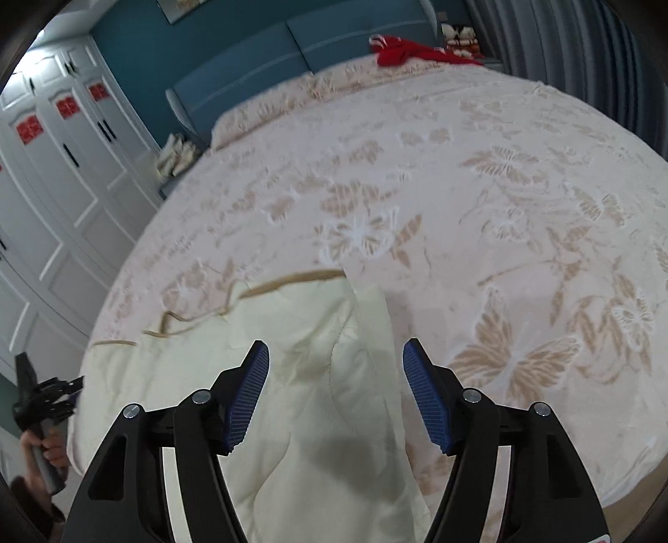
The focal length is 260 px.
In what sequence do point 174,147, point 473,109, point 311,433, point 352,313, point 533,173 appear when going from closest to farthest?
1. point 311,433
2. point 352,313
3. point 533,173
4. point 473,109
5. point 174,147

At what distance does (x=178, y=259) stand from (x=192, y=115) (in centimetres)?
154.7

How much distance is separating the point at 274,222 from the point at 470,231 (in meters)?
0.317

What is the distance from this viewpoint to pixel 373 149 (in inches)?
19.08

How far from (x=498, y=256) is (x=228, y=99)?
1.829 m

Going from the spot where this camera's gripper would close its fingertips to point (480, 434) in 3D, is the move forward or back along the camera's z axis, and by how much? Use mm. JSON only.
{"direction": "back", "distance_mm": 75}

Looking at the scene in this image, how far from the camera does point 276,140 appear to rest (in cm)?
81.8

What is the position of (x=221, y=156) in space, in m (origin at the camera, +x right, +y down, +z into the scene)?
(-0.564, -0.617, 1.089)

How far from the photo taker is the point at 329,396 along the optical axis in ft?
0.646

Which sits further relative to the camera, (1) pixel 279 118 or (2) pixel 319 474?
(1) pixel 279 118

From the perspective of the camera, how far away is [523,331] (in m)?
0.175

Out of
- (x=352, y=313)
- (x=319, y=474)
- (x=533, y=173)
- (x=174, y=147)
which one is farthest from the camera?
(x=174, y=147)

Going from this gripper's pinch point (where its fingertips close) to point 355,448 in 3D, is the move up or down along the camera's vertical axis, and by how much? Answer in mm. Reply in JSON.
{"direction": "down", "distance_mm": 87}

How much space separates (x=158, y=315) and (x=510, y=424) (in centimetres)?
53.5

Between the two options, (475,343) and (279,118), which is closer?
(475,343)

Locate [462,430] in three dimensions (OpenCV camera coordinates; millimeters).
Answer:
(37, 44, 60)

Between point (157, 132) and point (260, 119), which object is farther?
point (157, 132)

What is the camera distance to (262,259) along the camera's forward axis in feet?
1.242

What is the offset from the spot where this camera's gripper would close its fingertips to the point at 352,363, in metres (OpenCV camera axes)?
(0.013, 0.032, 0.077)

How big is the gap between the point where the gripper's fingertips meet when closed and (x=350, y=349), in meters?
0.089

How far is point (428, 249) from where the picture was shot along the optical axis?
272 millimetres

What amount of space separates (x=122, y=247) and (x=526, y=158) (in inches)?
75.56

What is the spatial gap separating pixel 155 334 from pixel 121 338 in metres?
0.205

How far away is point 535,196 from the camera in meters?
0.256

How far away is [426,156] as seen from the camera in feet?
1.322

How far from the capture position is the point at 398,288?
0.839 feet

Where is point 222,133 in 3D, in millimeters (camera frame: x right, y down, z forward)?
(-634, -823, 1186)
